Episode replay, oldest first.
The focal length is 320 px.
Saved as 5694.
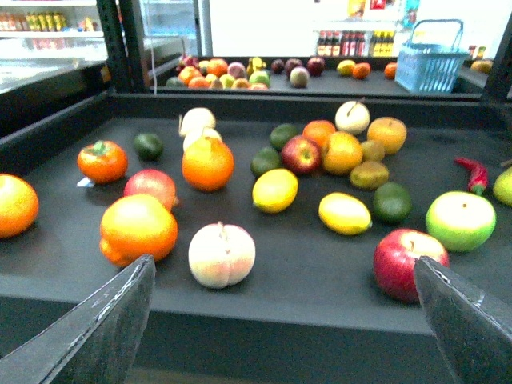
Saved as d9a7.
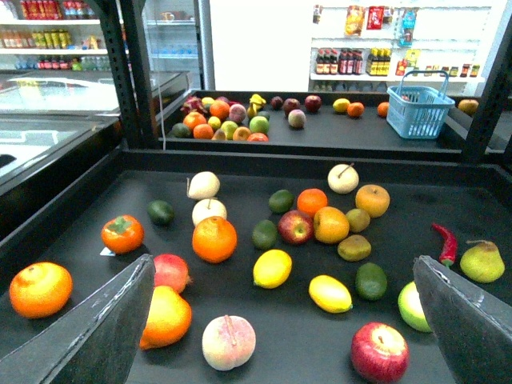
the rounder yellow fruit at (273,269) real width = 2.9 inches
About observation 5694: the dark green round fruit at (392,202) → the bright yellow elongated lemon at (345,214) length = 3.4 inches
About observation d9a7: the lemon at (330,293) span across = 3.3 inches
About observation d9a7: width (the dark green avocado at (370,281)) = 2.3 inches
